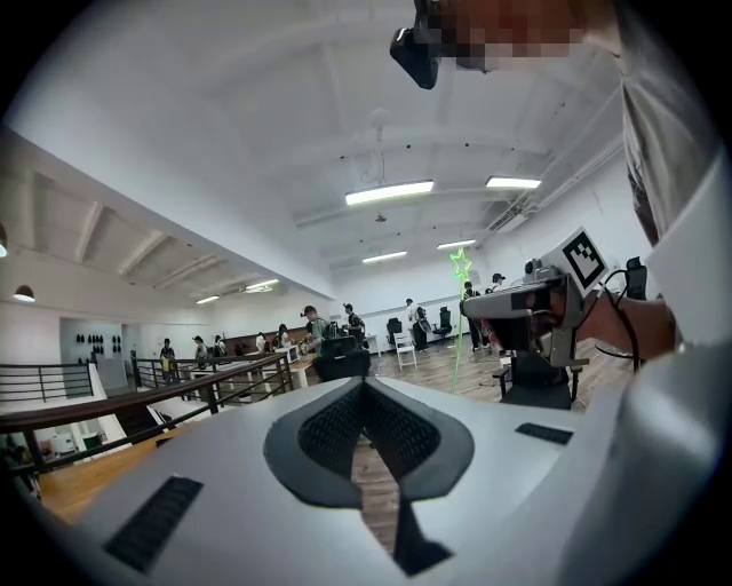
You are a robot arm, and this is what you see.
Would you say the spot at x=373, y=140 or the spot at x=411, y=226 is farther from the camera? spot at x=411, y=226
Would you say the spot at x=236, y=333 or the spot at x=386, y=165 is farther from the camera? spot at x=236, y=333
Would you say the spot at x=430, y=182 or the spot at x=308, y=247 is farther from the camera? spot at x=308, y=247
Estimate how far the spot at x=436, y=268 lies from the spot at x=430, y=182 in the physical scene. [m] 4.05
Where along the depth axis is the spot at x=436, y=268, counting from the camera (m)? 5.67
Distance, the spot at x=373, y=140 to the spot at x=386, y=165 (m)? 0.57
